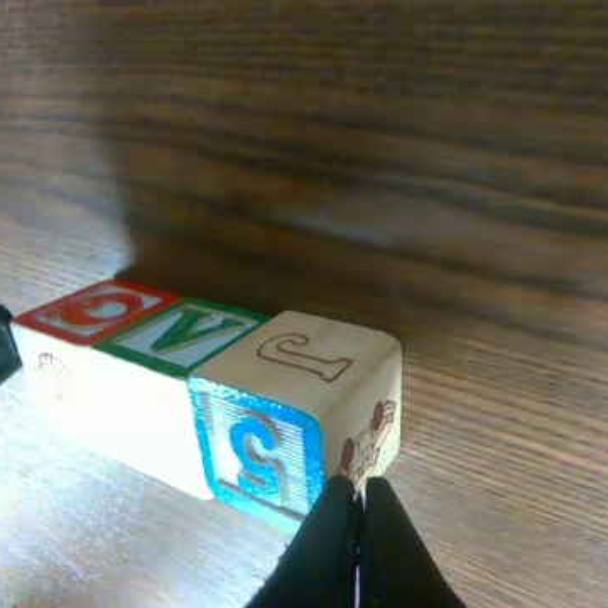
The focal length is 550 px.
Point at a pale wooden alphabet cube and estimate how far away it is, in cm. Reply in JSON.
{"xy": [298, 390], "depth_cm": 9.5}
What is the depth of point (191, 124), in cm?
11.8
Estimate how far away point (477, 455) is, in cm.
11.3
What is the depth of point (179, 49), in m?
0.112
